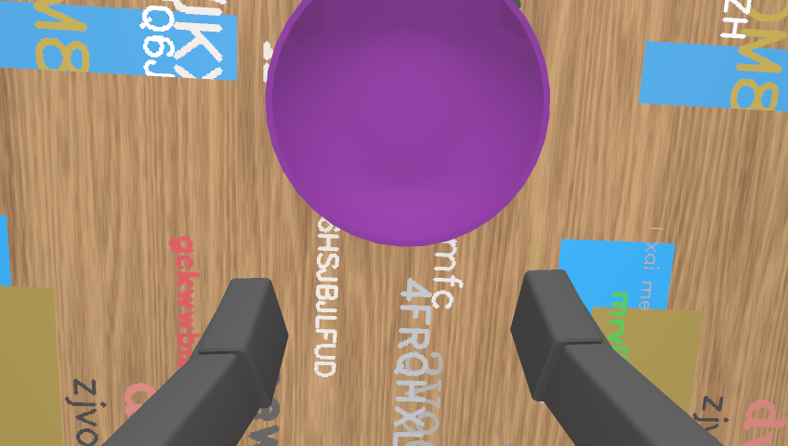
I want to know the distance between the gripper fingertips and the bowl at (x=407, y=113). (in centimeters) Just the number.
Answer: 11.6
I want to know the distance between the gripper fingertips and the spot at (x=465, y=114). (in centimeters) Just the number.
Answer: 12.2
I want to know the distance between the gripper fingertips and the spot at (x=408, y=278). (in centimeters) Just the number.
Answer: 9.8
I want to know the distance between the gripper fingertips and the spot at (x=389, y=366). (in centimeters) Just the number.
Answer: 11.8
